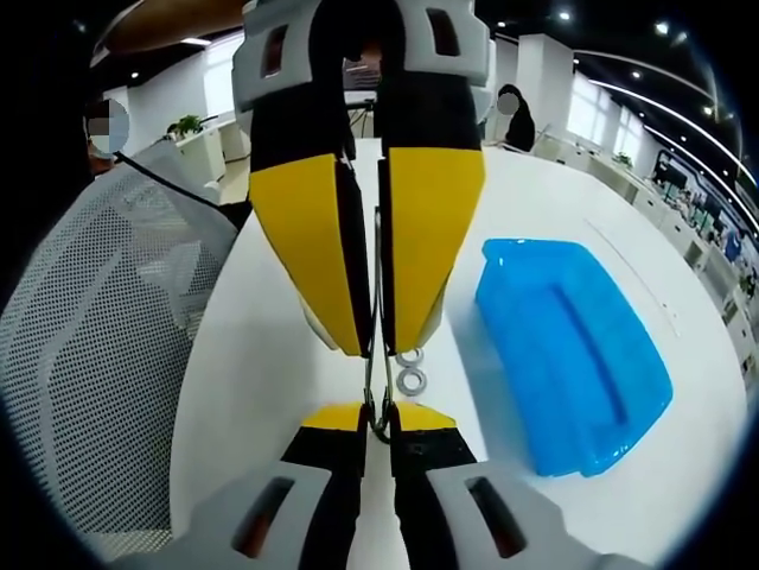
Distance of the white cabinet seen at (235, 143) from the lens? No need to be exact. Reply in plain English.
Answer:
The range from the camera to the white cabinet seen at (235, 143) is 115 in.
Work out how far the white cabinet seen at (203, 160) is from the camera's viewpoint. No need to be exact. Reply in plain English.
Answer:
The camera sees the white cabinet seen at (203, 160) at a depth of 90 in.
